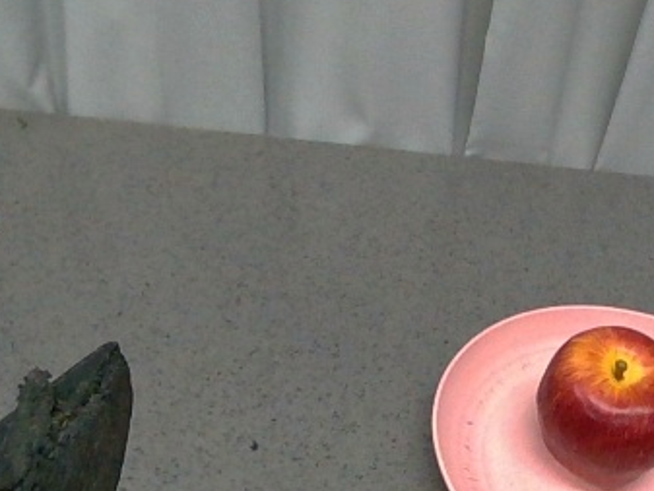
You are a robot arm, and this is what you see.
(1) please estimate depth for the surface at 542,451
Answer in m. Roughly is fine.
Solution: 0.44 m or so.
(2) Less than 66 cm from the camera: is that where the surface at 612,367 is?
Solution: Yep.
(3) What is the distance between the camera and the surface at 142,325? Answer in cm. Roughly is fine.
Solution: Its depth is about 54 cm.
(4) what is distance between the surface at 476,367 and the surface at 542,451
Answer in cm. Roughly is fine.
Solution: My estimate is 7 cm.
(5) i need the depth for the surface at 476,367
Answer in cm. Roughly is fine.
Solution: It's about 48 cm away.
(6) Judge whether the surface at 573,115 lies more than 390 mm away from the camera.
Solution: Yep.
